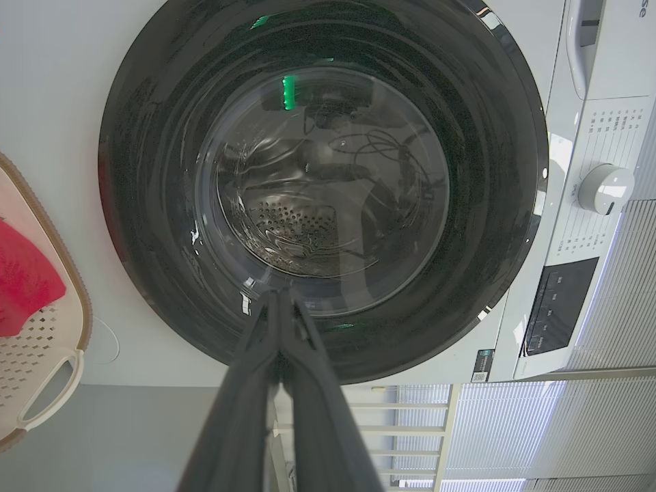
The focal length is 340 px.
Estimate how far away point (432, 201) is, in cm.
37.0
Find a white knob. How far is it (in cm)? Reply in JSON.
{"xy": [607, 185], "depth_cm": 31.8}
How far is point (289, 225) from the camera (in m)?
0.42
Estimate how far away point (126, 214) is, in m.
0.36
